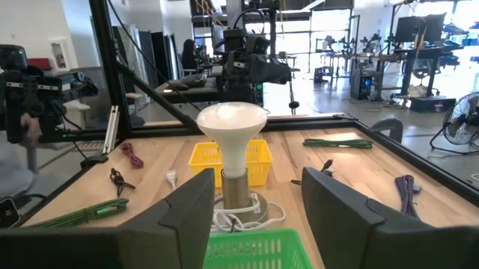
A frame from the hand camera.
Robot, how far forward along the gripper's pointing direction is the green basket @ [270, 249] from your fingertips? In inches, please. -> 4.4
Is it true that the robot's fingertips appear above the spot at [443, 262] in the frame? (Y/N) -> Y
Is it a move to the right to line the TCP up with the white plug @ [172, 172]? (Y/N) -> N
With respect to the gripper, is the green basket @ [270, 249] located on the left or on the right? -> right
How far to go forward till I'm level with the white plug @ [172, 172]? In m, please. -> 0.341
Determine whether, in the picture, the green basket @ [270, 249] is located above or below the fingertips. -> below
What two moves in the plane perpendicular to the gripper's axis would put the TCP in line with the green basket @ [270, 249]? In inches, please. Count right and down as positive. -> [1.0, 6.3]
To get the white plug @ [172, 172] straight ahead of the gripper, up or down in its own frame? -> down
